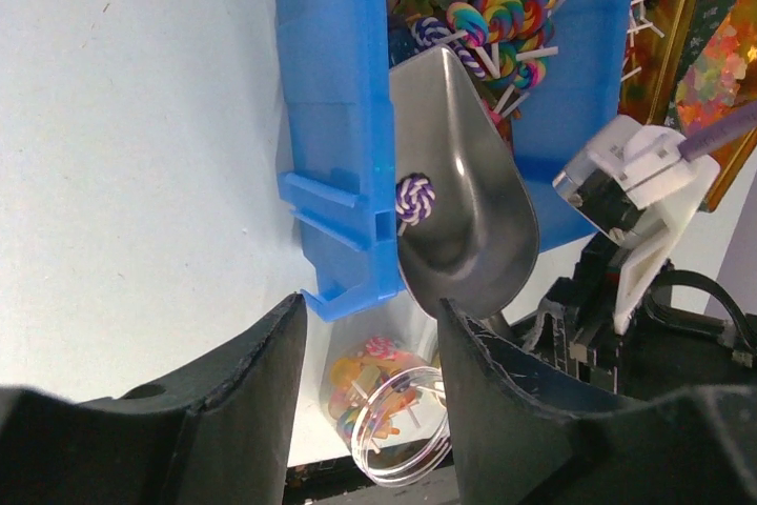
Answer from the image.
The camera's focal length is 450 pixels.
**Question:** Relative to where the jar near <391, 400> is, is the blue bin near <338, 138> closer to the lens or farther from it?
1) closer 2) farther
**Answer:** 1) closer

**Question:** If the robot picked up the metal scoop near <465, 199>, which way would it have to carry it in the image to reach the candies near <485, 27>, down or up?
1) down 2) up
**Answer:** 2) up

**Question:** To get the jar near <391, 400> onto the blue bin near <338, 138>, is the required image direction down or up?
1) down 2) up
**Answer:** 2) up

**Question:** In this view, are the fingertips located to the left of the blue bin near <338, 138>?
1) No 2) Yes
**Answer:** 1) No

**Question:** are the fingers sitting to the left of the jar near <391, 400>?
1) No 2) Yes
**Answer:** 2) Yes

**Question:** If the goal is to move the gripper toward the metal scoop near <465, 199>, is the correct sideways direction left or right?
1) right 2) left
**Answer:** 1) right

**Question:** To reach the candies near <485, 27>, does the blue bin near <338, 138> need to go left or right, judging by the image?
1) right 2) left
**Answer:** 1) right

